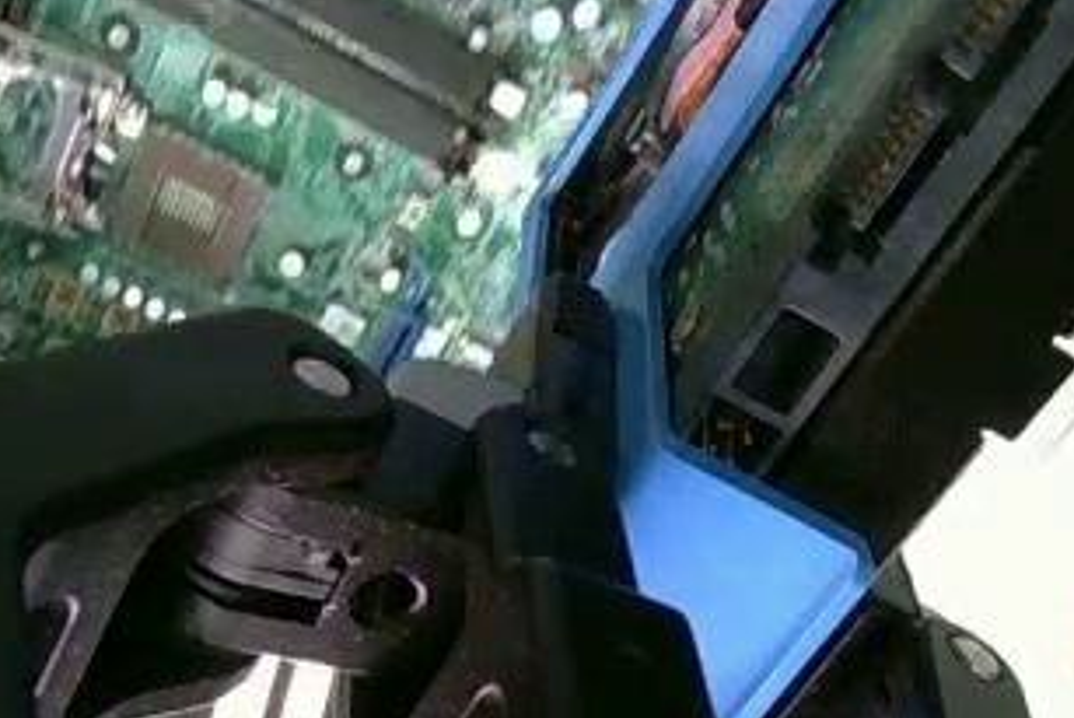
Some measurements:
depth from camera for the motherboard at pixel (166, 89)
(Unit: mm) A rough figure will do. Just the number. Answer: 408
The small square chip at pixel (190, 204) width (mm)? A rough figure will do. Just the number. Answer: 40
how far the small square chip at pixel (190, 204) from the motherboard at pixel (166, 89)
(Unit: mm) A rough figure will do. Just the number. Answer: 35
